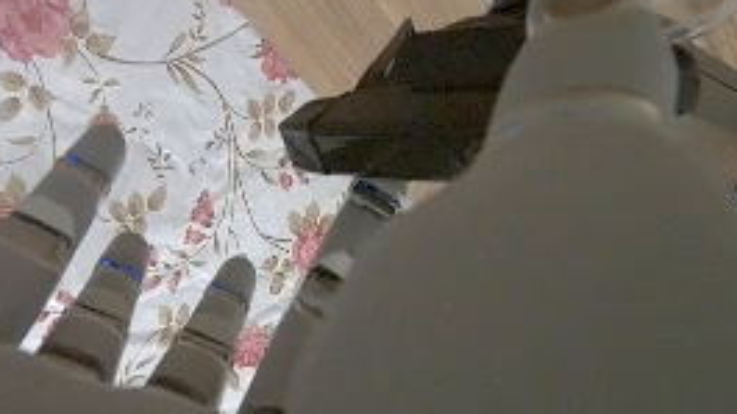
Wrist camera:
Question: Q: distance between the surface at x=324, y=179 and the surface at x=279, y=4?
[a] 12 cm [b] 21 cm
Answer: b

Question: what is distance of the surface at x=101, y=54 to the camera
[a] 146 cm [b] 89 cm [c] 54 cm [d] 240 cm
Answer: c

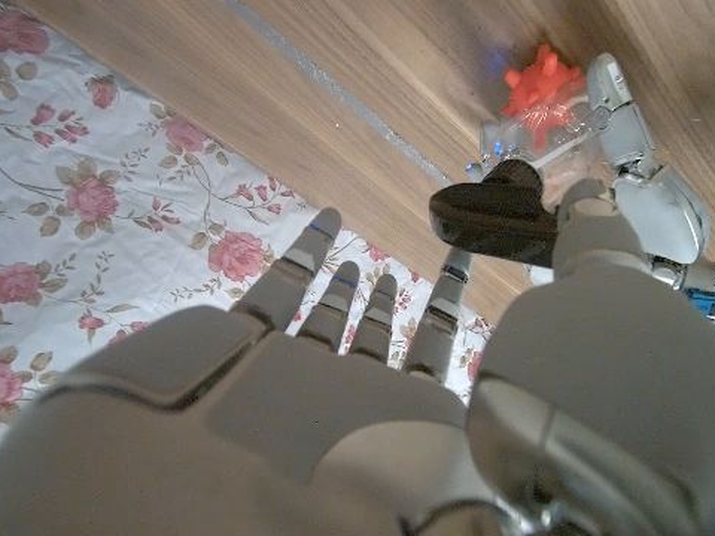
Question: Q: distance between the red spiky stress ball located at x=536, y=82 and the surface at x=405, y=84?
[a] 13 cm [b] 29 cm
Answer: a

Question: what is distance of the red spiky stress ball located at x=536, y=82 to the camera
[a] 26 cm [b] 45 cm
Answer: a

